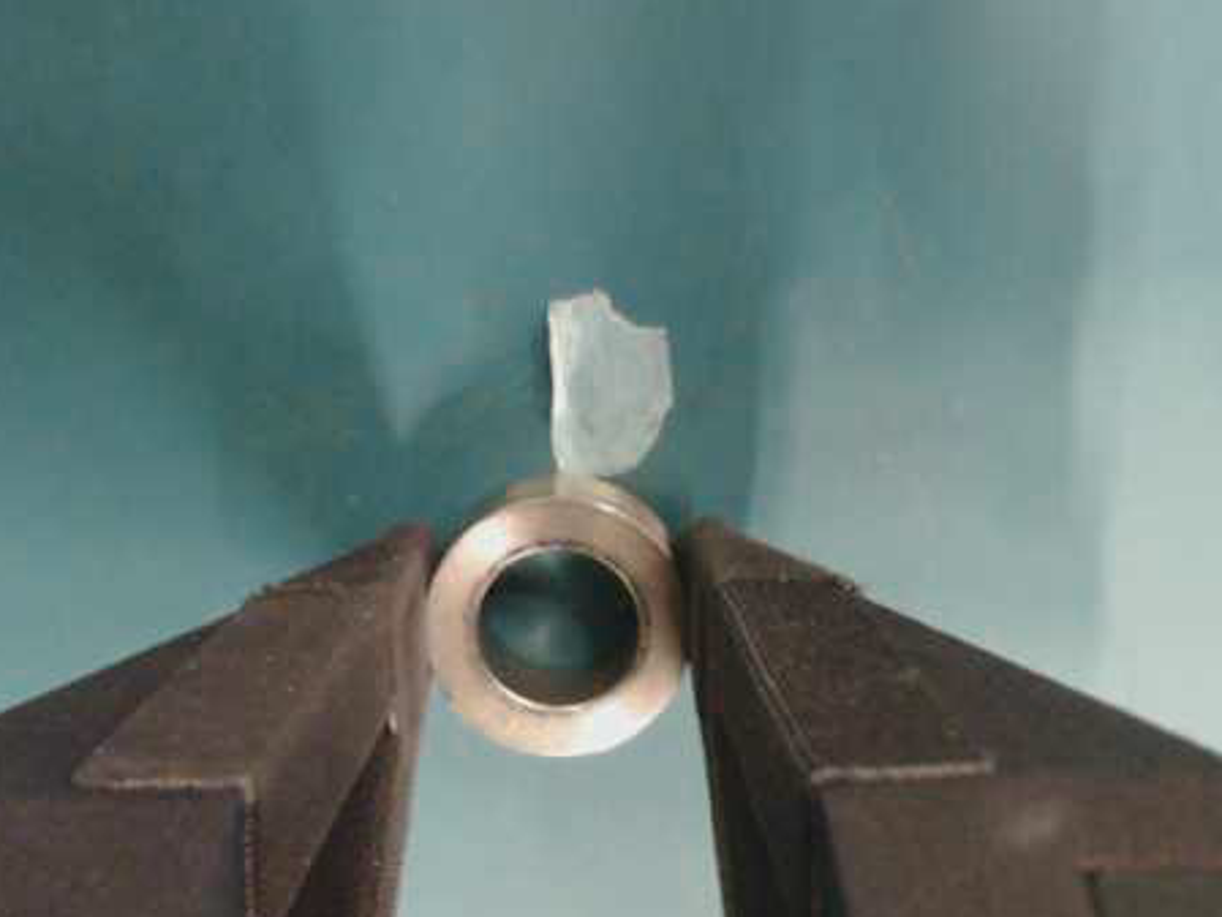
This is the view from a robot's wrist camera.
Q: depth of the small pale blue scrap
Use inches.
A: 6.5
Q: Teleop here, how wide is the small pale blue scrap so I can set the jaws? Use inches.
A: 0.5
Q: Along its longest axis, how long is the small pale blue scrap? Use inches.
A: 0.7
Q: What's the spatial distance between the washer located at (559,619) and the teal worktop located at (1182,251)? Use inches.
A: 2.8
